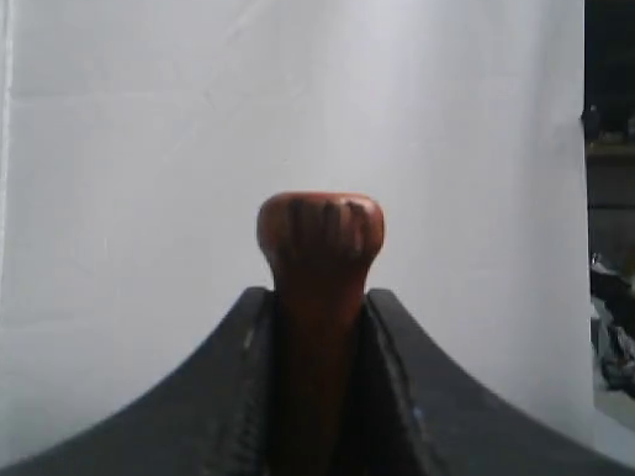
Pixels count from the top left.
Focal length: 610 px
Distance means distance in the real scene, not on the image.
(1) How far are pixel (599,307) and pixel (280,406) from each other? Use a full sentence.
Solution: Going straight from pixel (599,307) to pixel (280,406) covers 119 inches.
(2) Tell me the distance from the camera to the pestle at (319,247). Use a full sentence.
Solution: Measured from the camera, the pestle at (319,247) is 4 inches away.
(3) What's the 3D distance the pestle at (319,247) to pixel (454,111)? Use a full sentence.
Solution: Measured in 3D, the distance from the pestle at (319,247) to pixel (454,111) is 22 inches.
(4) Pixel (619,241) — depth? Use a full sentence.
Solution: The camera is separated from pixel (619,241) by 135 inches.
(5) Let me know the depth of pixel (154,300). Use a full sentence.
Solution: The distance between the lens and pixel (154,300) is 26 inches.
